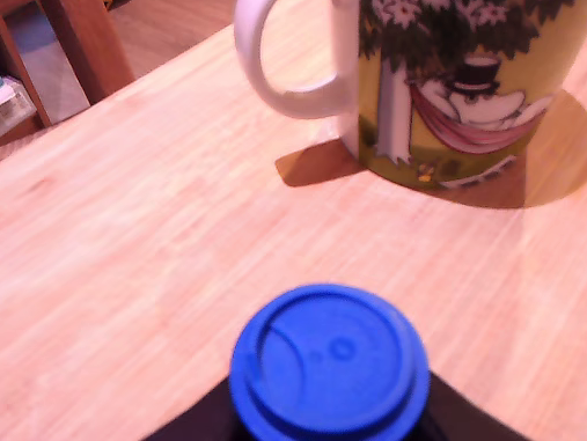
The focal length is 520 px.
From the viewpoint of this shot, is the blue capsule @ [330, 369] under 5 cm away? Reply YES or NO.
NO
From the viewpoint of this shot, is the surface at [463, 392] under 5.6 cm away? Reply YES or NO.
NO
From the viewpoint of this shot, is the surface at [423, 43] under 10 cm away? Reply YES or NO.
NO
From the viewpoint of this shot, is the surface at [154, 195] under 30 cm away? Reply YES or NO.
YES
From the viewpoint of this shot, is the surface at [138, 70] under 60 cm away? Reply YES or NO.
NO
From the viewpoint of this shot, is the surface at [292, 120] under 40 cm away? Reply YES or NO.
YES
